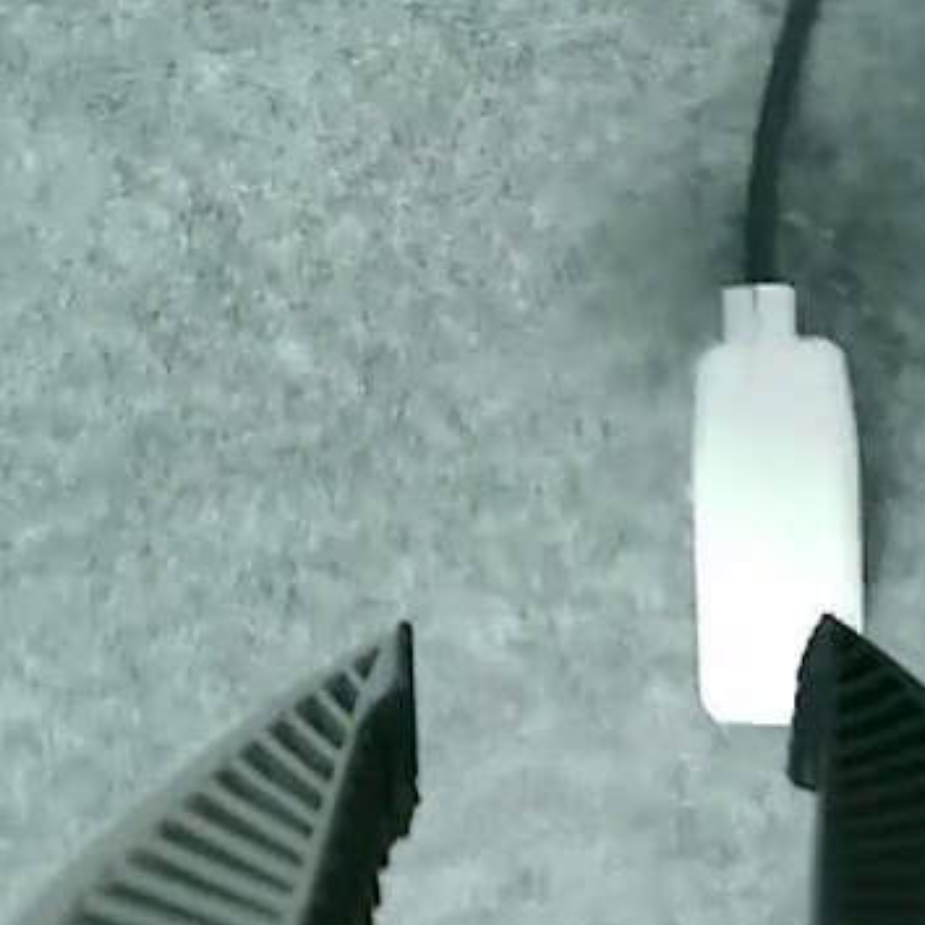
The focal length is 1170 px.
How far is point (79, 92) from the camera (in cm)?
20.2
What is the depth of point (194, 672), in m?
0.213
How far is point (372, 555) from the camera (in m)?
0.200
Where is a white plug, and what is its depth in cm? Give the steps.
Position in the image: (779, 476)
Endpoints: (771, 285), (783, 724)
Apparent span = √((783 - 771)² + (724 - 285)²) = 439 px
Real span ≈ 5.8 cm
Depth = focal length × real span / apparent span = 1170 × 5.8 / 439 = 15.5 cm
